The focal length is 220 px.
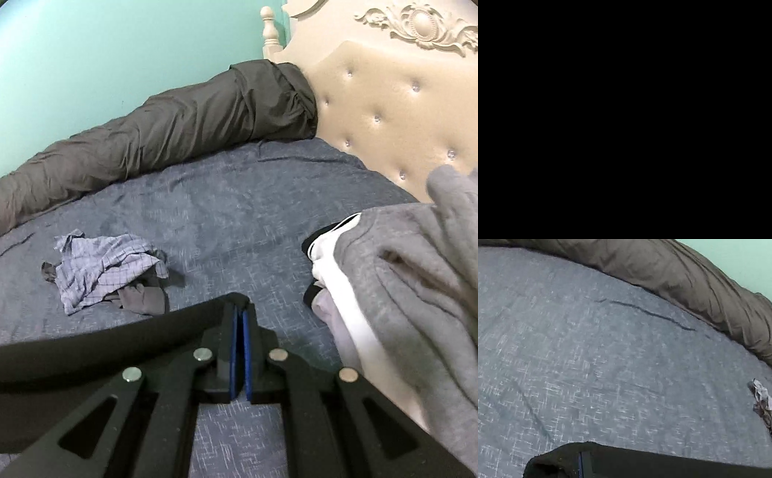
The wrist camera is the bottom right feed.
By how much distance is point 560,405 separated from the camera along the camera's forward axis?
272 mm

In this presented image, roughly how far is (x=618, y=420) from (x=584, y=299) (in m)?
0.31

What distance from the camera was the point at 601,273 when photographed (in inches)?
25.19

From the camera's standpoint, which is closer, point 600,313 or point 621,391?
point 621,391

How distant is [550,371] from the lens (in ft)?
1.00

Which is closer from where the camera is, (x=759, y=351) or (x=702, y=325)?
(x=702, y=325)

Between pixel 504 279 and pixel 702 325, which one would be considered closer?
pixel 504 279

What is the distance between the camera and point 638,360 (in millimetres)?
415

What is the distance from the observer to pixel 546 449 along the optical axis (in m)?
0.22

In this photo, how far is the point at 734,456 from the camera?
1.226 ft

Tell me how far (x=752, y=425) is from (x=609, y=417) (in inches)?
16.49

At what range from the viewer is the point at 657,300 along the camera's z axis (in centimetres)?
67.5

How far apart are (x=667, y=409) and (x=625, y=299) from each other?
32.9 centimetres

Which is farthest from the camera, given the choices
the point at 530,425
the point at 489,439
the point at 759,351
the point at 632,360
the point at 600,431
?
the point at 759,351

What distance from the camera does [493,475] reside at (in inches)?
6.64

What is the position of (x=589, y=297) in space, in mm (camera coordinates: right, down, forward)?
(-80, -149, 514)

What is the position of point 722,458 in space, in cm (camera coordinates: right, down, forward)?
(19.3, 17.1, 35.4)

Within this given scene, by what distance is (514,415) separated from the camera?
9.08 inches

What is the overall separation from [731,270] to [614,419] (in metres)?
0.96

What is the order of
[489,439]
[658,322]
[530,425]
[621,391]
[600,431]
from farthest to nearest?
[658,322] → [621,391] → [600,431] → [530,425] → [489,439]

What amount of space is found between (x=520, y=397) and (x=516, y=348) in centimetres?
9.3

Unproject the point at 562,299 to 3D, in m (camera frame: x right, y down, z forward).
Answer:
(-0.132, -0.133, 0.460)

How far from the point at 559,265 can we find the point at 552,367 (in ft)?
1.27
